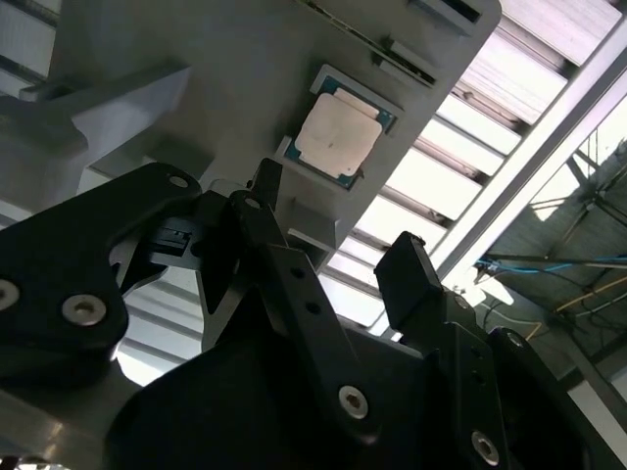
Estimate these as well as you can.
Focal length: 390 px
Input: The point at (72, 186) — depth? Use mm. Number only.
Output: 127
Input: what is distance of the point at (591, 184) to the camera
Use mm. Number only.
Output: 1136
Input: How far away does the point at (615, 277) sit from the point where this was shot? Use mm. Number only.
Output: 1287
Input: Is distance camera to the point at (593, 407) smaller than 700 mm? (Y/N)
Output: N
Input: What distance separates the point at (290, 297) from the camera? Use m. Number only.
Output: 0.079
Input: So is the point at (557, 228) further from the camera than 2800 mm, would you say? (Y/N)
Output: N
